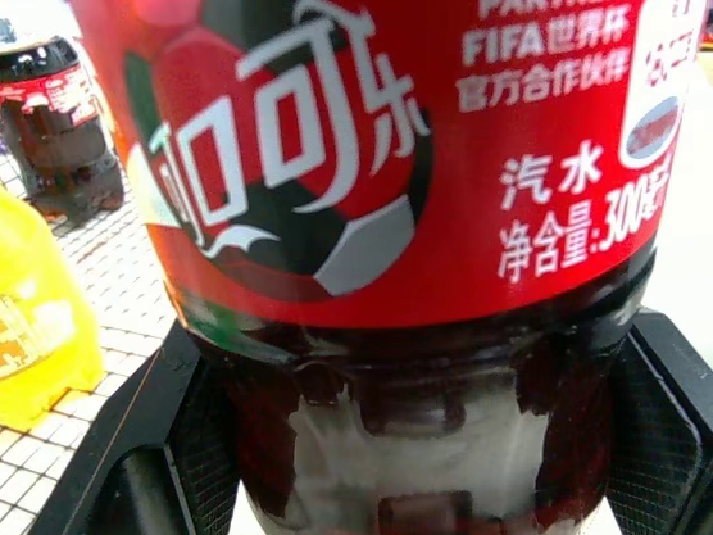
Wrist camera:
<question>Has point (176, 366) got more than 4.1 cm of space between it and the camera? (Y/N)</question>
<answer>Y.</answer>
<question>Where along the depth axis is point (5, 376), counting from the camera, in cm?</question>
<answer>18.8 cm.</answer>
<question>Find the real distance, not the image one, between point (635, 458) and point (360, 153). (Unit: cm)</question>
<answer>5.7 cm.</answer>
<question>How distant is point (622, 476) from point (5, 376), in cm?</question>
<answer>20.4 cm.</answer>
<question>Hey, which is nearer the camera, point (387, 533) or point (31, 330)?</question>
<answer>Point (387, 533).</answer>
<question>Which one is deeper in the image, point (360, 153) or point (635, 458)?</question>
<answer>Point (635, 458).</answer>
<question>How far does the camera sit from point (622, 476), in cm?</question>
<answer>7.2 cm.</answer>
